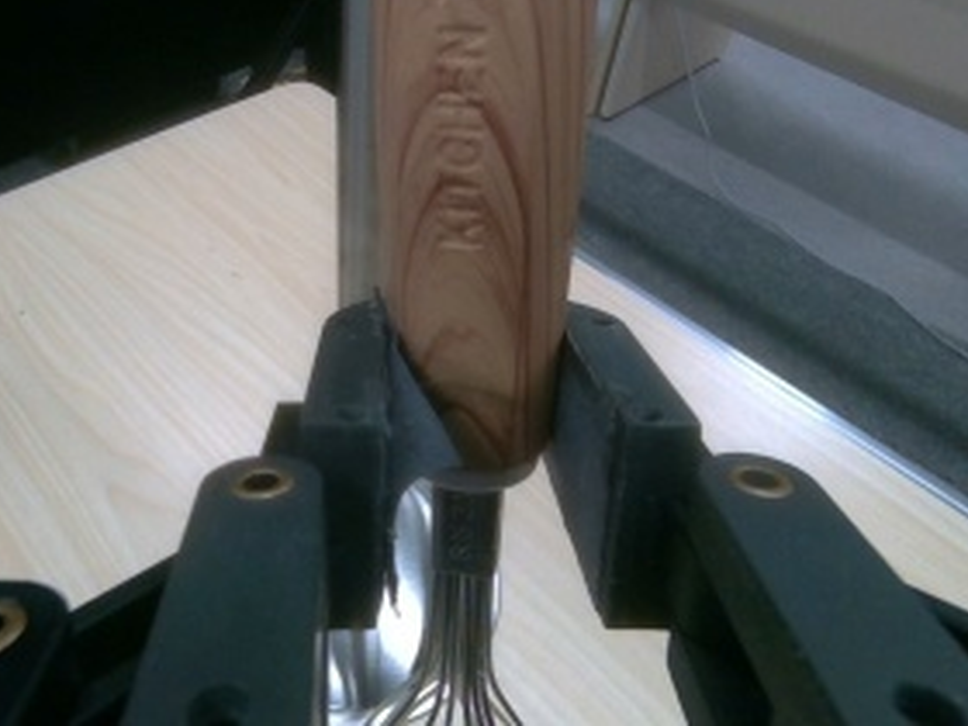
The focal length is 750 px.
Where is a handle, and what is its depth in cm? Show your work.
Pixel: (482, 209)
Endpoints: (378, 183), (579, 183)
Apparent size = 579 - 378 = 201 px
Actual size ~ 2.3 cm
Distance = focal length * actual size / apparent size = 750 * 2.3 / 201 = 8.6 cm
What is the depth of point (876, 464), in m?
0.453
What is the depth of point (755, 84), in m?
2.145
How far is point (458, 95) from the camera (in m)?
0.079
